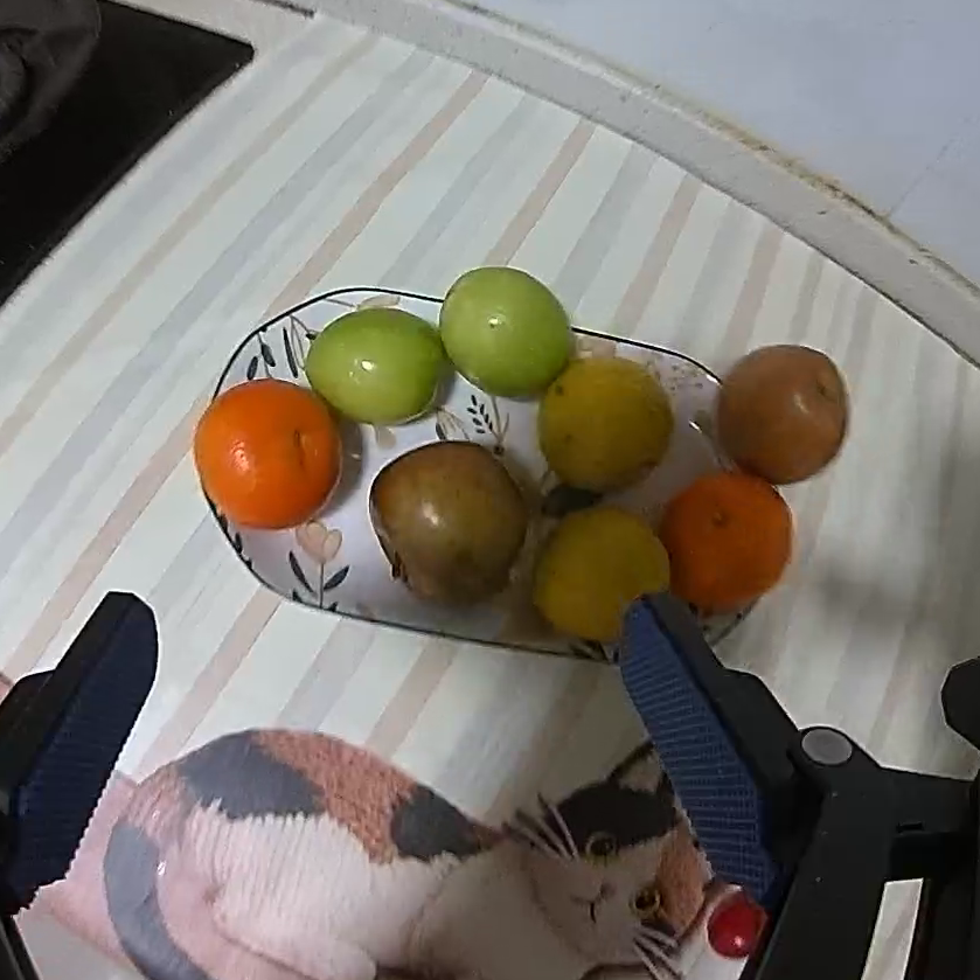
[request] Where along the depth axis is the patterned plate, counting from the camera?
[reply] ~312 mm
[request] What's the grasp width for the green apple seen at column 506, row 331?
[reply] ~60 mm
